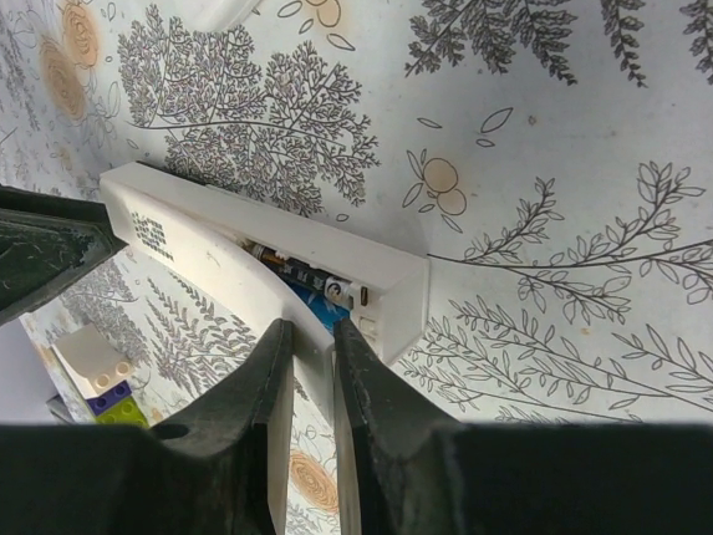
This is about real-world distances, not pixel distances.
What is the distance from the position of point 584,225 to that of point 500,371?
0.054m

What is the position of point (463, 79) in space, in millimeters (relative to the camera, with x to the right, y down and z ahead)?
(25, -44, 128)

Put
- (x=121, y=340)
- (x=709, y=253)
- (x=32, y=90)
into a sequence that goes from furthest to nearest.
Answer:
(x=121, y=340) > (x=32, y=90) > (x=709, y=253)

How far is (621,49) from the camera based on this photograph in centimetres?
10.6

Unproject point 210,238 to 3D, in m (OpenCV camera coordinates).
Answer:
(-0.048, -0.010, 0.174)

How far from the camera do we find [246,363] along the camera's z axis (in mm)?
107

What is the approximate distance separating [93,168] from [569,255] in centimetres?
24.3

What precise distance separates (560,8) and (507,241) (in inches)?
2.17

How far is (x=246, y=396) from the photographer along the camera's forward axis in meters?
0.089

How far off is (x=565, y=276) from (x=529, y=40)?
56 mm

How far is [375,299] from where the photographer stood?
149 mm

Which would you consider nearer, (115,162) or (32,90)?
(115,162)

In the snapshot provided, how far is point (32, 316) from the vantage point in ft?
1.713

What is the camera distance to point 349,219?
0.567 feet

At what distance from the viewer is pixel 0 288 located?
19.6 cm

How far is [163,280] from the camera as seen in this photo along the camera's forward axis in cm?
28.3

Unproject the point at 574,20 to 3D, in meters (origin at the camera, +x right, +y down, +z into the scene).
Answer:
(0.043, -0.049, 0.108)

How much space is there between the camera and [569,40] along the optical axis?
4.35 inches

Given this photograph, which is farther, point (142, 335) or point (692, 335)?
point (142, 335)

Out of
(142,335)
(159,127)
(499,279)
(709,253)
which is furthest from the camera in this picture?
(142,335)

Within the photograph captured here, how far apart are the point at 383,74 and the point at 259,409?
95 millimetres

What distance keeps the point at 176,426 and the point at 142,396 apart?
0.361m

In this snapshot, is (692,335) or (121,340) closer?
(692,335)
